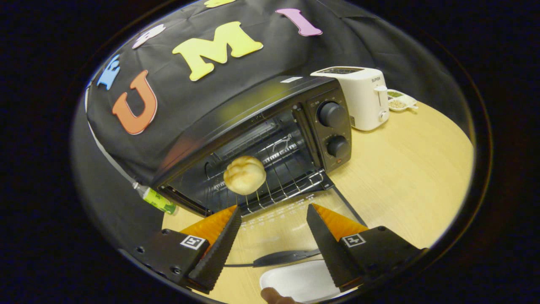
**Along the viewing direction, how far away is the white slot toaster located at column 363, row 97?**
roughly 21.0 cm

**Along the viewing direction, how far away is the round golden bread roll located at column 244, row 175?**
roughly 19.6 cm

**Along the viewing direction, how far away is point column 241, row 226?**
roughly 24.1 cm

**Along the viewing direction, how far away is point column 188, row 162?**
roughly 14.9 cm

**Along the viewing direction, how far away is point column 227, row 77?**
roughly 43.8 cm

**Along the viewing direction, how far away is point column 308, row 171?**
roughly 23.9 cm

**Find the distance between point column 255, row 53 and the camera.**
roughly 41.1 cm

